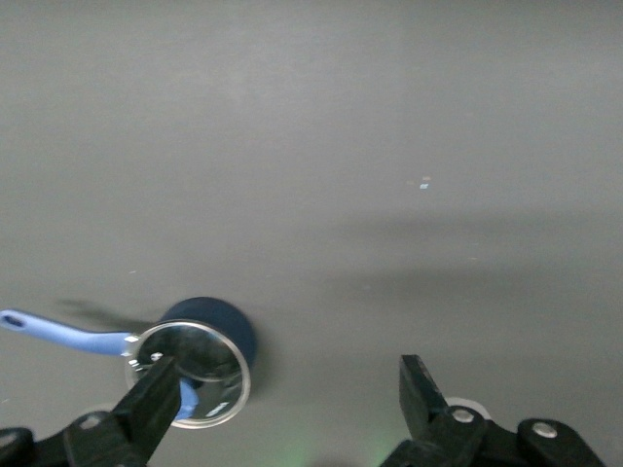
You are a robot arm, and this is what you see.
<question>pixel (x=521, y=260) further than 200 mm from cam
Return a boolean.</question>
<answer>True</answer>
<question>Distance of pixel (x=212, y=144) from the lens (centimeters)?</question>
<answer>About 51.1 cm.</answer>
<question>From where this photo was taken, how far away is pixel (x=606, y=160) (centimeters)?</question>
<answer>Maybe 48.0 cm.</answer>
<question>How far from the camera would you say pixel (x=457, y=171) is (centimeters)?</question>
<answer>Close to 49.8 cm.</answer>
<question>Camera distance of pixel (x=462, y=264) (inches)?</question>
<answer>It's 21.0 in away.</answer>
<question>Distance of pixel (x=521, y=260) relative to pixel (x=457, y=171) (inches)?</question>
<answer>They're about 6.2 in apart.</answer>
